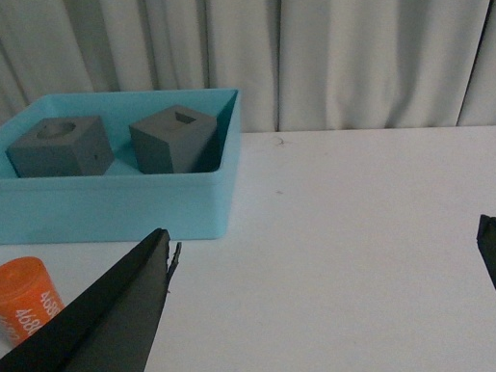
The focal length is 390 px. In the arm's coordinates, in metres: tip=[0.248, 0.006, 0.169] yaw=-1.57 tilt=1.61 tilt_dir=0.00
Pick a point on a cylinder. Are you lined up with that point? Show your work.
Cylinder: pixel (22, 298)
Spot straight below the gripper: below the picture
Error right in the picture ≈ -0.222 m
Error up in the picture ≈ 0.139 m
Picture right, in the arm's axes = (cos(yaw), sin(yaw)) = (cos(-1.57), sin(-1.57)) = (0.001, -1.000)
Picture up, in the arm's axes = (-sin(yaw), cos(yaw)) = (1.000, 0.001)
Move = error right × picture right + error up × picture up = -0.222 × (0.001, -1.000) + 0.139 × (1.000, 0.001) = (0.139, 0.222) m
Target = tip + move = (0.248, 0.006) + (0.139, 0.222) = (0.387, 0.228) m
Distance to move = √(0.139² + 0.222²) = 0.262 m
Lined up (within 0.02 m)? 0.262 ≥ 0.02, so no
